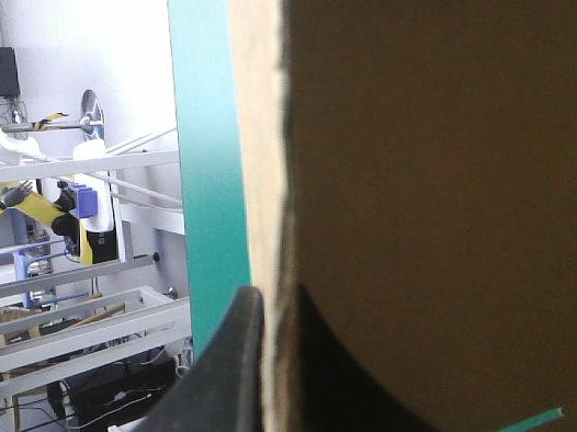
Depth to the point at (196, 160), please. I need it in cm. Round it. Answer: 54 cm
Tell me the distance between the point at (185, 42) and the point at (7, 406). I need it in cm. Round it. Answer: 189 cm
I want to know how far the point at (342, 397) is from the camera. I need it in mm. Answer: 76 mm
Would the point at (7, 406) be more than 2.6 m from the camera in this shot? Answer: Nope
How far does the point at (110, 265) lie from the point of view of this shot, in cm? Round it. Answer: 268 cm
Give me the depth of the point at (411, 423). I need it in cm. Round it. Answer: 7 cm
